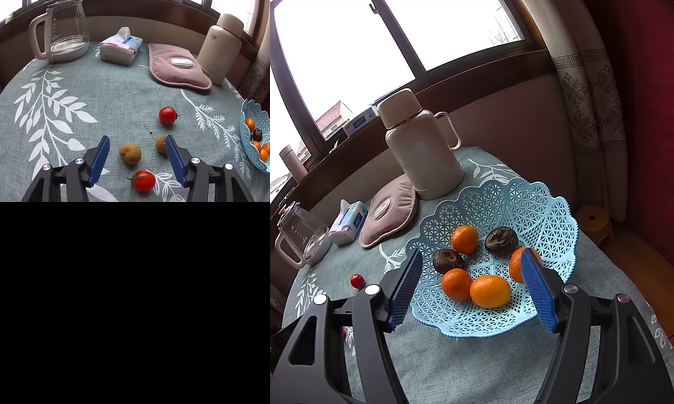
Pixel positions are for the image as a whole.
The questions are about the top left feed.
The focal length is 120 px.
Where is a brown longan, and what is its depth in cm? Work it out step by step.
Pixel: (130, 153)
Opposite edges: (119, 153), (142, 153)
Apparent size = 142 - 119 = 23 px
True size ~ 2.8 cm
Depth = focal length * true size / apparent size = 120 * 2.8 / 23 = 14.6 cm
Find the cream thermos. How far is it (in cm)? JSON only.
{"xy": [222, 47], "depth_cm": 24.8}
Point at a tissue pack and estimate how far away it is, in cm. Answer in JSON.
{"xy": [121, 47], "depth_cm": 27.2}
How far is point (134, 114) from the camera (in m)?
0.201
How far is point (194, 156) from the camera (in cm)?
16.1
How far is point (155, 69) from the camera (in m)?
0.273
